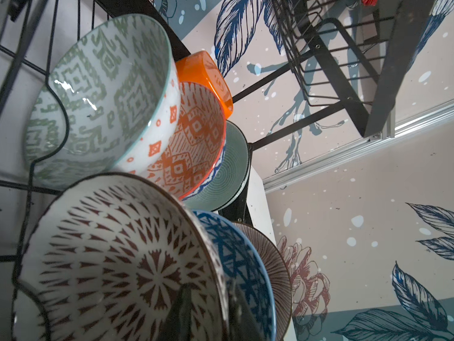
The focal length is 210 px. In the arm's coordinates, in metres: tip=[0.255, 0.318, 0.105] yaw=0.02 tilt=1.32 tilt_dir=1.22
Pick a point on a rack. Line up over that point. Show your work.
Rack: at (401, 14)
Going straight down, the gripper lands at: (114, 306)
Offset right in the picture ≈ -0.002 m
Offset up in the picture ≈ 0.105 m
Picture right, in the arm's axes = (cos(yaw), sin(yaw)) = (cos(0.02), sin(0.02)) = (1.000, 0.020)
Picture up, in the arm's axes = (-sin(yaw), cos(yaw)) = (-0.020, 1.000)
Move = offset right × picture right + offset up × picture up = -0.002 × (1.000, 0.020) + 0.105 × (-0.020, 1.000) = (-0.004, 0.105) m
New position = tip + move = (0.255, 0.318) + (-0.004, 0.105) = (0.251, 0.423) m
Distance to move = √((-0.004)² + 0.105²) = 0.105 m
Lined up already (within 0.02 m)? 0.105 ≥ 0.02, so no
